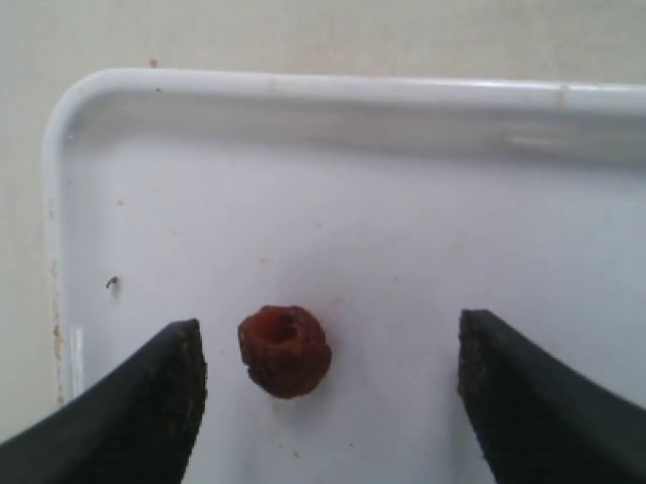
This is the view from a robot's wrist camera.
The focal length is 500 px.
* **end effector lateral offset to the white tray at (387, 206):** 1.6 centimeters to the right
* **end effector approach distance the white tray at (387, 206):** 2.8 centimeters
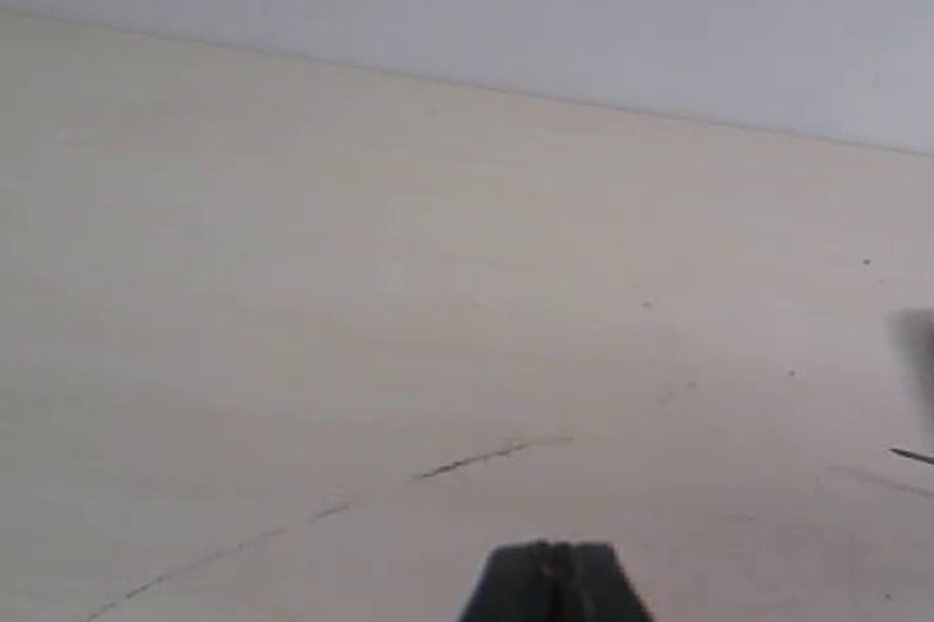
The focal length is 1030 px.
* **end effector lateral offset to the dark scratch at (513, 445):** 1.1 centimeters to the left
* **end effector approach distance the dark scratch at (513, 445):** 25.4 centimeters
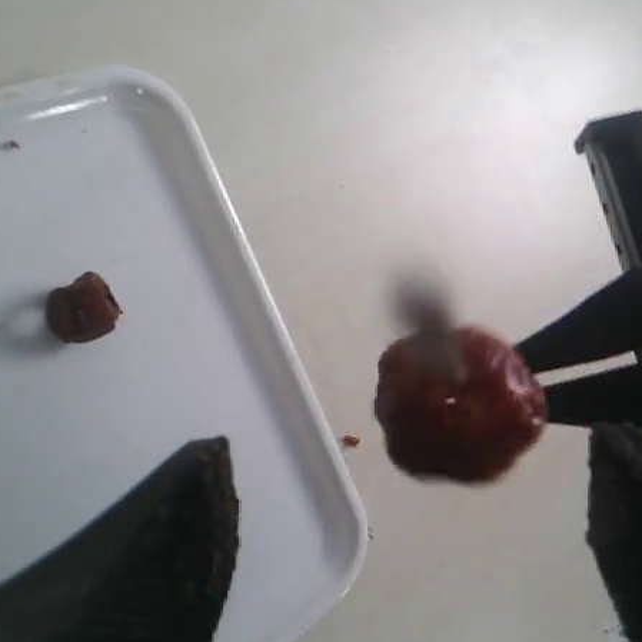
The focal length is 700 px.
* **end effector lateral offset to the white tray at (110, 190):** 11.9 centimeters to the left
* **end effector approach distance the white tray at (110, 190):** 18.3 centimeters
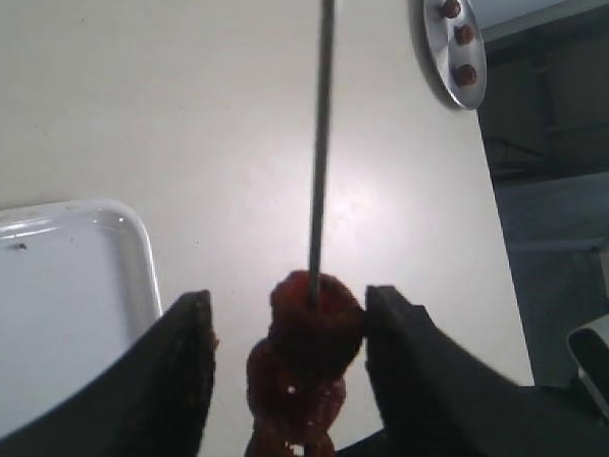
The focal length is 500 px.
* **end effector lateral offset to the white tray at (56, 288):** 12.2 centimeters to the left
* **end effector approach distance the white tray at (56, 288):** 13.5 centimeters
